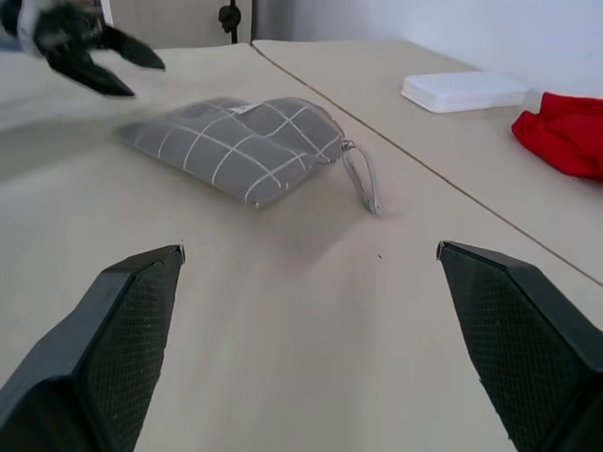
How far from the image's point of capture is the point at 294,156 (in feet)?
0.93

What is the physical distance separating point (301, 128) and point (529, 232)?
211 mm

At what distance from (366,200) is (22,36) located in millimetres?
331

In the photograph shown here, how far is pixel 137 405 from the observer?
7.2 centimetres

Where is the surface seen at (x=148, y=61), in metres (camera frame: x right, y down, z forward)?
(-0.159, -0.177, 0.397)

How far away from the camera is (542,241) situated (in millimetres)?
297

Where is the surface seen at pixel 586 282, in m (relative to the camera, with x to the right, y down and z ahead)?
(0.208, 0.040, 0.263)

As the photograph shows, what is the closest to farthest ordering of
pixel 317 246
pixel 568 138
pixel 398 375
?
pixel 398 375
pixel 317 246
pixel 568 138

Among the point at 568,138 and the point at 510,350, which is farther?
the point at 568,138

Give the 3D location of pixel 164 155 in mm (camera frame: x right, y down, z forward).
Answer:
(-109, -58, 307)

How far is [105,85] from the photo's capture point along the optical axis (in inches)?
13.48

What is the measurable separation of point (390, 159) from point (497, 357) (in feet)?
1.07

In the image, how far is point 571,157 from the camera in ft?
1.30

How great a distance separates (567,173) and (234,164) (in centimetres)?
35.2

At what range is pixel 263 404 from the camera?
0.17 m

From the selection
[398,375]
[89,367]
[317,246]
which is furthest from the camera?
[317,246]

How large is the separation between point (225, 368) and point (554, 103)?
0.49 m

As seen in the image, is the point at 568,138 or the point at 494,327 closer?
the point at 494,327

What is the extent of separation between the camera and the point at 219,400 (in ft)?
0.57

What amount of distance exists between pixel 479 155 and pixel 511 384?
1.294 ft

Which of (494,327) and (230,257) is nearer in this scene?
(494,327)

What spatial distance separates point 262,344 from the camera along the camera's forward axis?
20.0 cm

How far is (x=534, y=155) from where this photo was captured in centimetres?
42.3
